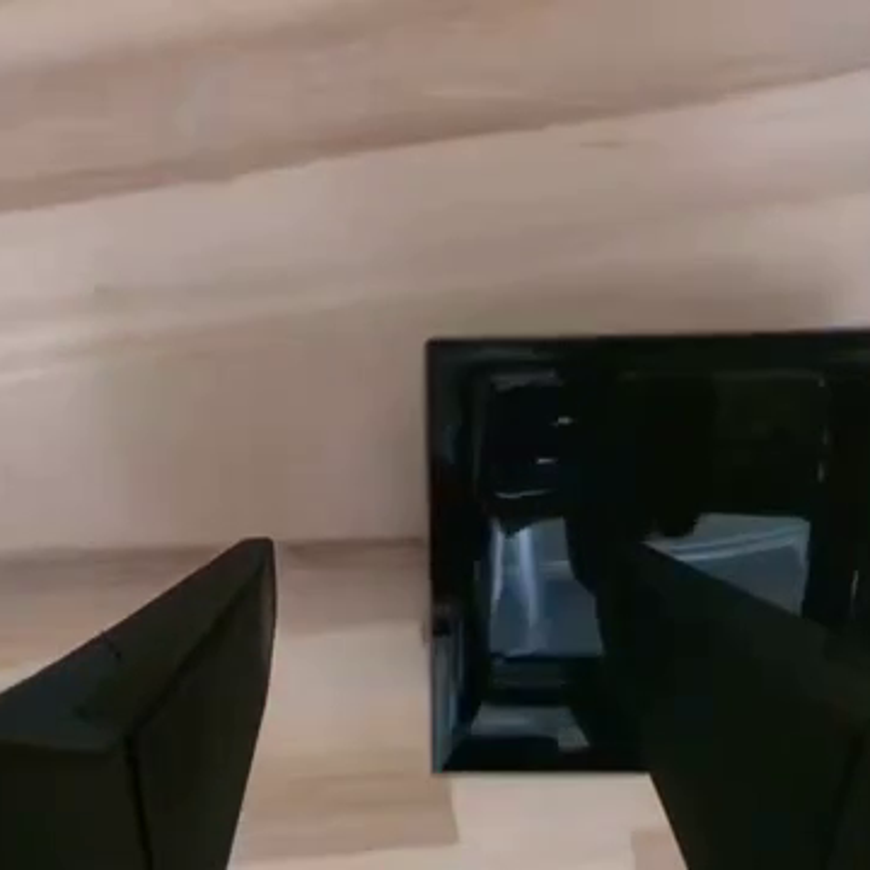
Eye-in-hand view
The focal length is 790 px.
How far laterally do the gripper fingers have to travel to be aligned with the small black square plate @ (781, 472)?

Right by 3.9 centimeters.

